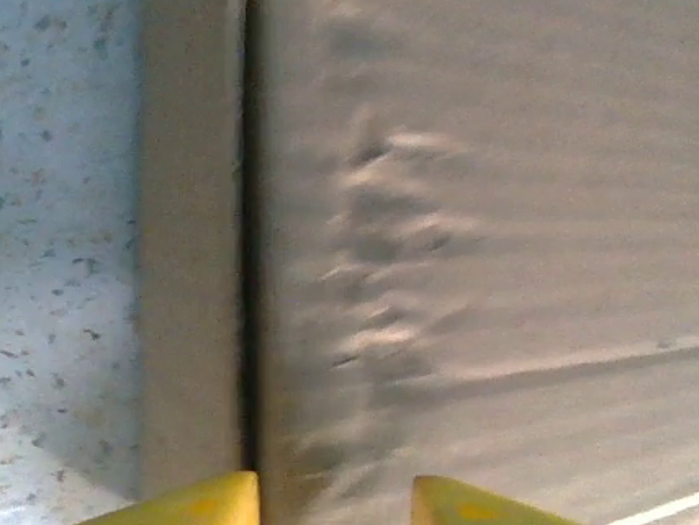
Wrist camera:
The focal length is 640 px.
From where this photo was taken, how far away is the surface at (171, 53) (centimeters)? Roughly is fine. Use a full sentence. The distance between the lens and the surface at (171, 53) is 13 centimeters.
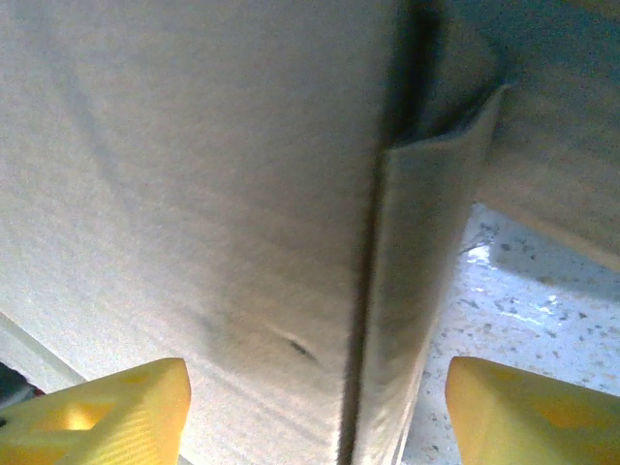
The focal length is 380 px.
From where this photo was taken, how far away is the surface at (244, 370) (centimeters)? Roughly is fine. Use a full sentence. The distance between the lens and the surface at (244, 370) is 19 centimeters.
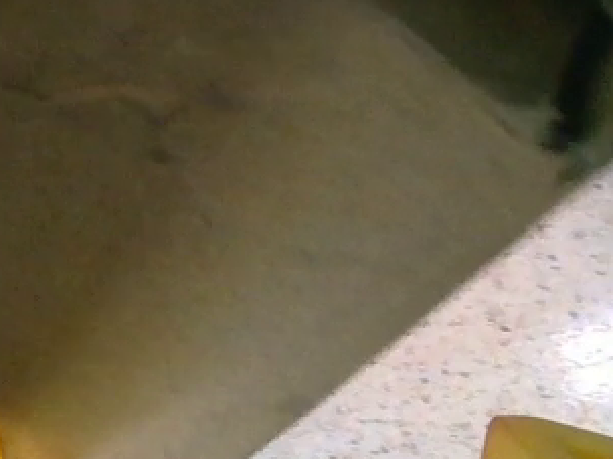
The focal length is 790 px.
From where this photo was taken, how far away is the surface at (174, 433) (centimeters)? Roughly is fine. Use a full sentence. The distance between the lens and the surface at (174, 433) is 8 centimeters.
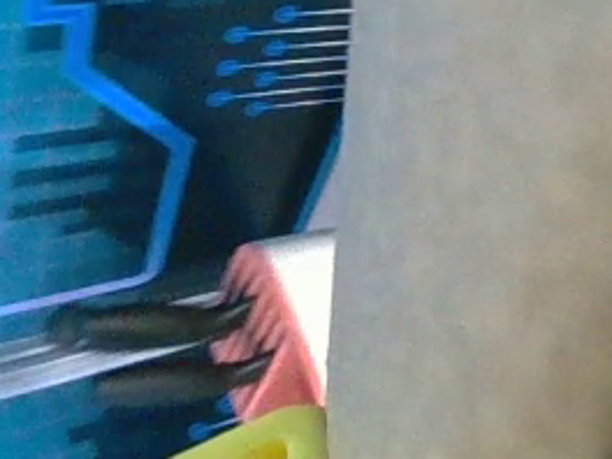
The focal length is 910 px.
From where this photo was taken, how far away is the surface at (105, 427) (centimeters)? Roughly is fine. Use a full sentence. The distance between the lens and the surface at (105, 427) is 96 centimeters.
